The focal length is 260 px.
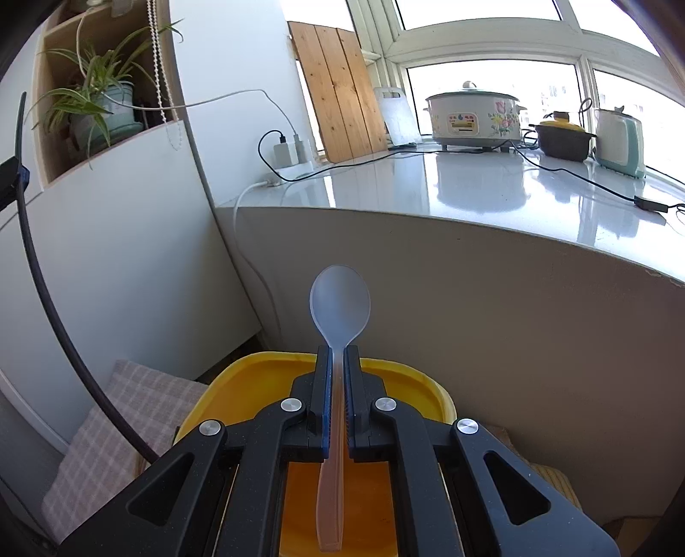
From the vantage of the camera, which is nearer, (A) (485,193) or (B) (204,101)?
(A) (485,193)

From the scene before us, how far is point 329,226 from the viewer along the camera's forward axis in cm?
25.9

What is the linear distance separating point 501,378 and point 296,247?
268 millimetres

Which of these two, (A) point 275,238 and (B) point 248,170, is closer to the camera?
(A) point 275,238

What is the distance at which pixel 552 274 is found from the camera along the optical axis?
0.128 m

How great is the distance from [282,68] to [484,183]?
52.9 cm

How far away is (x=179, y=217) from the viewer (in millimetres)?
418

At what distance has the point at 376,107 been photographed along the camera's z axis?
667 millimetres

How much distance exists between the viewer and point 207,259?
0.485m

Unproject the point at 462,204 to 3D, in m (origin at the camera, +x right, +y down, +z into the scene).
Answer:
(0.103, -0.067, 0.194)

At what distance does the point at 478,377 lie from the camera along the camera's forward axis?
0.212 metres

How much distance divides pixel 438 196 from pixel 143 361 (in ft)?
1.882

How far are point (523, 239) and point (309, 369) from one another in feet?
0.522

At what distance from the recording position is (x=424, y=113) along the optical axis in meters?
0.772

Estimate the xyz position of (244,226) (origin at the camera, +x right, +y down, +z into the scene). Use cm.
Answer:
(-14.6, -9.4, 39.2)

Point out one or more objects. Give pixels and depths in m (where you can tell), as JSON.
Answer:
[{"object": "white cabinet", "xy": [129, 266], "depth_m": 0.367}, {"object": "open yellow tub", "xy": [253, 381], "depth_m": 0.163}, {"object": "black stick", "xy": [43, 291]}, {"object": "potted plant", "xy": [99, 112]}, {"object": "checked cloth", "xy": [96, 457]}, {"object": "slow cooker", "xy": [470, 116], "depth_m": 0.442}]

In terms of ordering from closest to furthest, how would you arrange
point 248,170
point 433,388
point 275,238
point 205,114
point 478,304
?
point 433,388, point 478,304, point 275,238, point 205,114, point 248,170

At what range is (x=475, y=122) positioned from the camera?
1.458 ft
